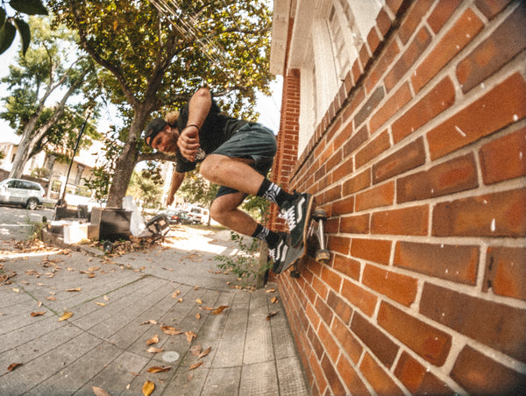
Please tell me the depth of the black crew sock located at (273, 193) as seen from the camera. (in feet)
5.7 feet

